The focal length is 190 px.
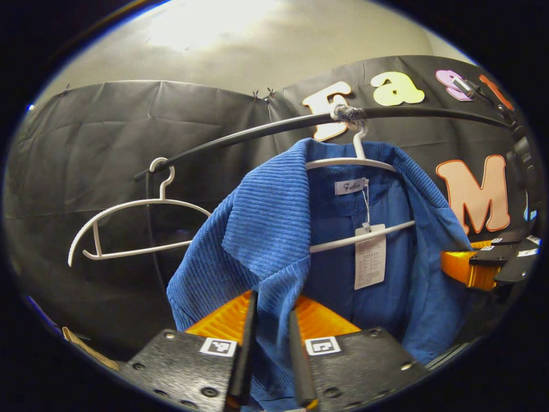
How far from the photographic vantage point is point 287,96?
85.3cm

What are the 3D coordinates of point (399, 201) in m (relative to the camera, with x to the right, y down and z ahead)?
(0.156, -0.007, 0.190)

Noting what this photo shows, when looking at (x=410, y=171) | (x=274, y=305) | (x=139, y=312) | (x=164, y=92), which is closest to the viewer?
(x=274, y=305)

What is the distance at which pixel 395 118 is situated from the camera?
1.619ft

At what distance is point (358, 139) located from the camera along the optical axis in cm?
18.3

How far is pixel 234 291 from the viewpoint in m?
0.117

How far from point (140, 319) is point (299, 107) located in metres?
1.257

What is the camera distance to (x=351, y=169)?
18.2cm

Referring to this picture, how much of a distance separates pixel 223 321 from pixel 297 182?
0.357 feet

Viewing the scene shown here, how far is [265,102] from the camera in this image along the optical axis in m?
0.967

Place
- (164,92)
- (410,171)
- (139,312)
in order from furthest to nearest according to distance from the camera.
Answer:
(164,92) → (139,312) → (410,171)

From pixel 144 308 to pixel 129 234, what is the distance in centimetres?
31.3

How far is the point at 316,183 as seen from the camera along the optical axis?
0.577ft

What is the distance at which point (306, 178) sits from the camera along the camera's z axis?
12.0 centimetres

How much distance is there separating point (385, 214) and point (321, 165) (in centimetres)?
11.2

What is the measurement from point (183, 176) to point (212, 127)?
0.292 metres

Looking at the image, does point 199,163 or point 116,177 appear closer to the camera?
point 116,177

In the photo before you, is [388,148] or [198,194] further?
[198,194]

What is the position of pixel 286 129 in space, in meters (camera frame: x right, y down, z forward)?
(0.015, -0.107, 0.208)

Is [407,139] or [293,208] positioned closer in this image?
[293,208]

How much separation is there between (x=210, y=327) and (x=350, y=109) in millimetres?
263

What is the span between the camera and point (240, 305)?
3.99 inches

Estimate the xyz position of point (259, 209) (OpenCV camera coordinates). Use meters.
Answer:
(-0.010, 0.003, 0.118)
